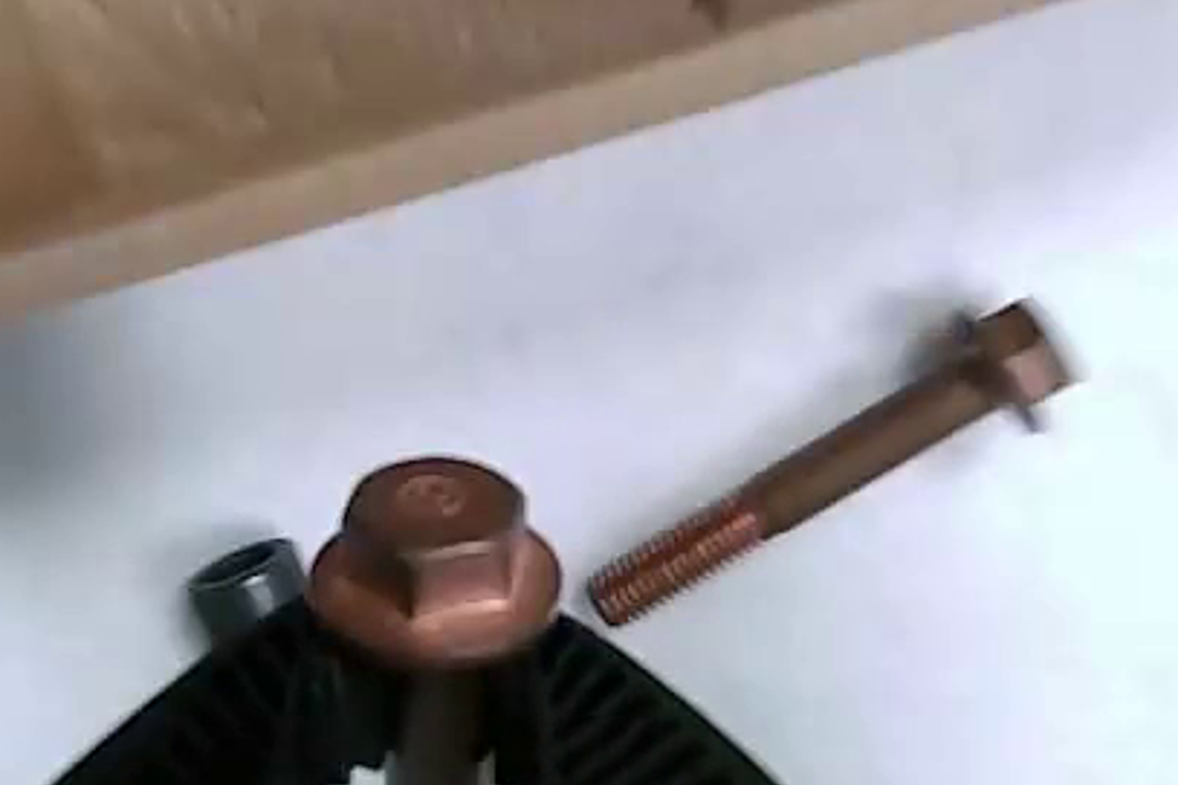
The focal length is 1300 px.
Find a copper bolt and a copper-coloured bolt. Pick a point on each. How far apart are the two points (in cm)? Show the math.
Copper bolt: pixel (1005, 366), depth ≈ 19.4 cm
Copper-coloured bolt: pixel (435, 574), depth ≈ 11.8 cm
Difference across the image ≈ 8.4 cm
Depth difference = 19.4 − 11.8 = 7.6 cm
Straight-line distance = √(difference across the image² + depth difference²) = √(8.4² + 7.6²) = 11.3 cm
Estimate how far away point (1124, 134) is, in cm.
20.2
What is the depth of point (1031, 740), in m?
0.22
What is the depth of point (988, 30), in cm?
19.9
